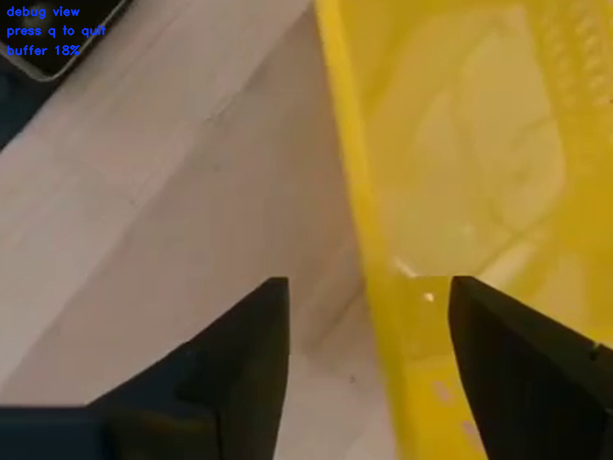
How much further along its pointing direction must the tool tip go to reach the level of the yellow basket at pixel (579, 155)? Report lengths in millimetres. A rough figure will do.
68 millimeters.

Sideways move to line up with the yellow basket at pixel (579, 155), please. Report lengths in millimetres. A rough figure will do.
73 millimeters to the right.

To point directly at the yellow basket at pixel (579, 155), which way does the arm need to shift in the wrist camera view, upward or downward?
Up.

